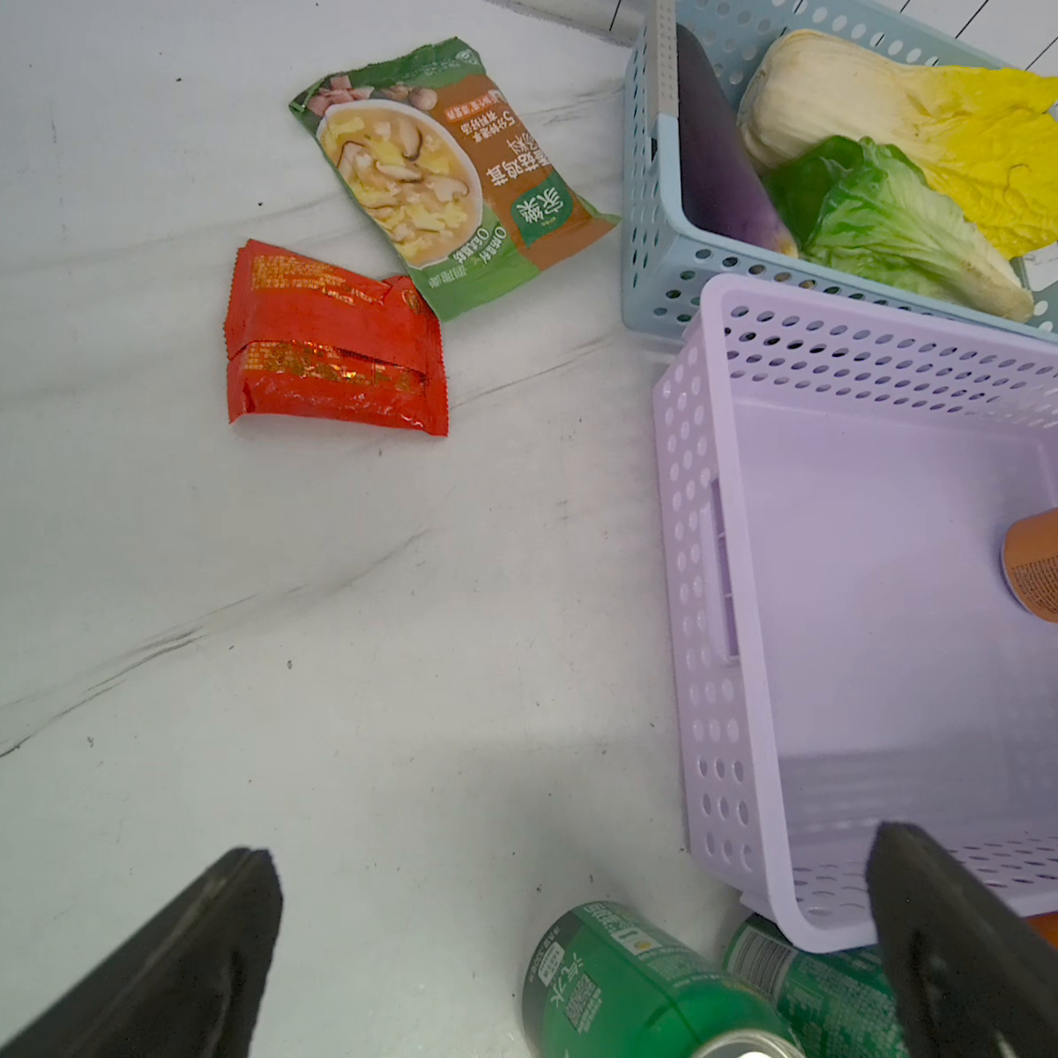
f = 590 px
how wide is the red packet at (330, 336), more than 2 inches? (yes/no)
yes
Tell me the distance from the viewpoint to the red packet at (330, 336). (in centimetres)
26.6 centimetres
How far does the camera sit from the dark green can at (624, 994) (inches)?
7.2 inches
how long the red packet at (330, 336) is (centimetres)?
9.8 centimetres
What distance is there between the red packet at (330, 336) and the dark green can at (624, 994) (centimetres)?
26.0 centimetres
